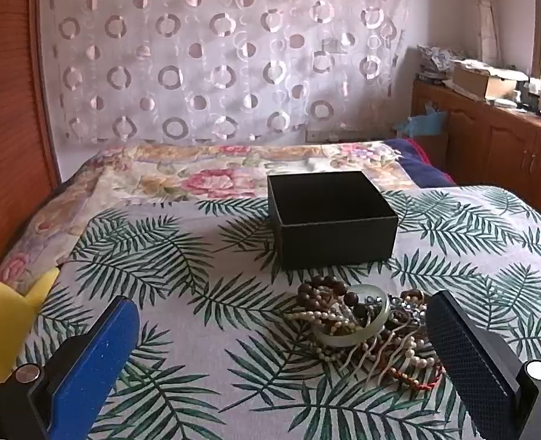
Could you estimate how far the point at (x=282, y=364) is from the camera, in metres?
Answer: 0.275 m
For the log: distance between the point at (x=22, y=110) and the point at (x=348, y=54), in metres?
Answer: 1.855 m
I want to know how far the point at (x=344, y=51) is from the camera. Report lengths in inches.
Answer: 80.2 in
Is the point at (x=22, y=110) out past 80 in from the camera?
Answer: no
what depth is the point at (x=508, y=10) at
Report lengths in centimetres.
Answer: 156.6 cm
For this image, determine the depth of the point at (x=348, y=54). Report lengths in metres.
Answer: 2.048 m
